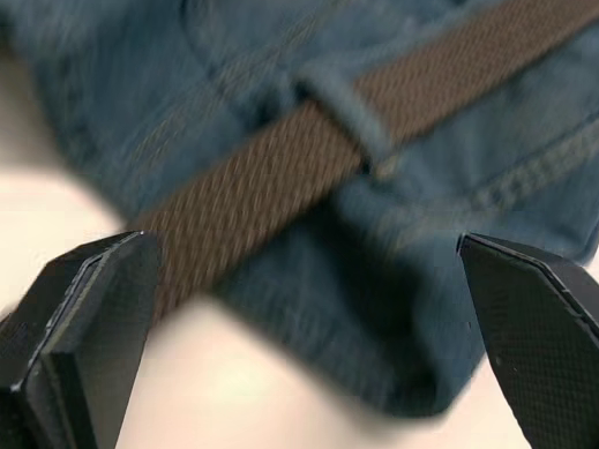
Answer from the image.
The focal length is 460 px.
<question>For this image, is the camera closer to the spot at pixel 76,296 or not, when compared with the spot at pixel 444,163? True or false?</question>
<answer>True.</answer>
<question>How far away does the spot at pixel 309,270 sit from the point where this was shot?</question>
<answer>Around 139mm.</answer>
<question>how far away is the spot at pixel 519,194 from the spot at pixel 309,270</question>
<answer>Around 75mm.</answer>
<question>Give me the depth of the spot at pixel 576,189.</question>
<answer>Around 159mm.</answer>
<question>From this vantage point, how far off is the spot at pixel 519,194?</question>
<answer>Around 153mm.</answer>
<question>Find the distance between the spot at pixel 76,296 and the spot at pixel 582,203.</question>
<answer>Around 162mm.</answer>
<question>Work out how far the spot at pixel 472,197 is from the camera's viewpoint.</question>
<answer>Around 148mm.</answer>
